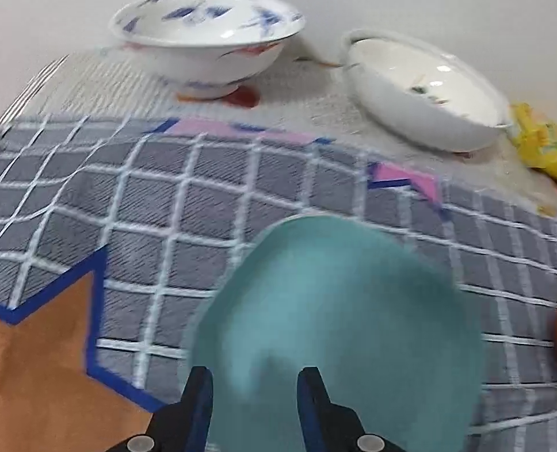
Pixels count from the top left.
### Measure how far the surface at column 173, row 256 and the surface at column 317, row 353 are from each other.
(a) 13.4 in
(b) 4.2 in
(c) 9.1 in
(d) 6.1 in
b

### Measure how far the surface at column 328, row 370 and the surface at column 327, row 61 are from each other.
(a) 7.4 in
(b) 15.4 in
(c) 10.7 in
b

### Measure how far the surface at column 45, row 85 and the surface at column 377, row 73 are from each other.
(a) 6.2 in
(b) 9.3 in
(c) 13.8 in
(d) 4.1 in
c

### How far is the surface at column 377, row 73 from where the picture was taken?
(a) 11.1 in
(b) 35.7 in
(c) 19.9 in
a

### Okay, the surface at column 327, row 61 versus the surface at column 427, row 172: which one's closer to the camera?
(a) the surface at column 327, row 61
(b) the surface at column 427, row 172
b

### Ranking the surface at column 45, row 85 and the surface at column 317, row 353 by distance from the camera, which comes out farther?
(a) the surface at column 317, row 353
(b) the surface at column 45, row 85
b

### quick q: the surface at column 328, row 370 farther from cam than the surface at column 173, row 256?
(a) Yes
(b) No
b

